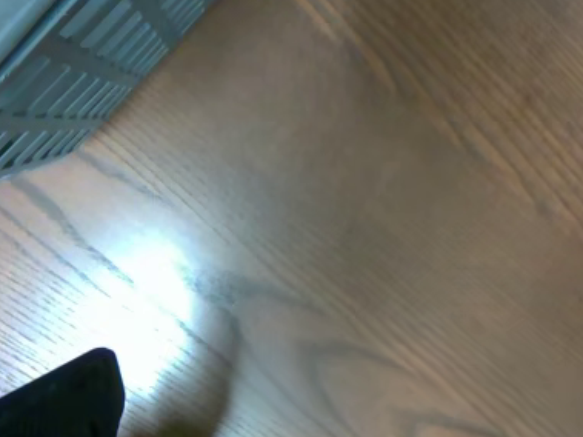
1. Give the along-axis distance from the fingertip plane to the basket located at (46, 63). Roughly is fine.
~4 inches
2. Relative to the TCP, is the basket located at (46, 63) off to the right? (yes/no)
no
